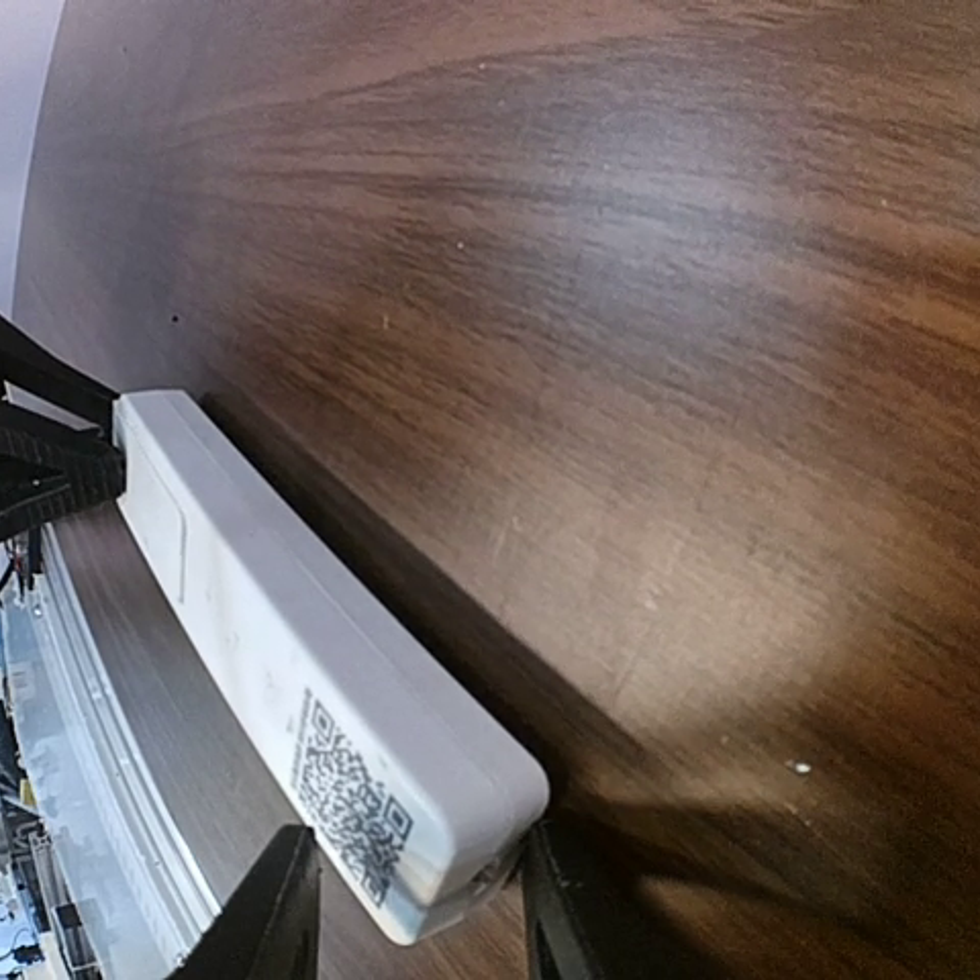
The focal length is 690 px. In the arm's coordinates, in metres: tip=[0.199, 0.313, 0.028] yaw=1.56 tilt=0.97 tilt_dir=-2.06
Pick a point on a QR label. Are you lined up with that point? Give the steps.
QR label: at (362, 821)
Where the gripper would land if lowered vertically: (421, 856)
Error right in the image ≈ -0.005 m
Error up in the image ≈ 0.006 m
Image right, in the arm's axes = (cos(yaw), sin(yaw)) = (cos(1.56), sin(1.56)) = (0.011, 1.000)
Image up, in the arm's axes = (-sin(yaw), cos(yaw)) = (-1.000, 0.011)
Move = error right × image right + error up × image up = -0.005 × (0.011, 1.000) + 0.006 × (-1.000, 0.011) = (-0.006, -0.005) m
New position = tip + move = (0.199, 0.313) + (-0.006, -0.005) = (0.193, 0.308) m
Distance to move = √((-0.006)² + (-0.005)²) = 0.008 m
Lined up (within 0.02 m)? 0.008 < 0.02, so yes
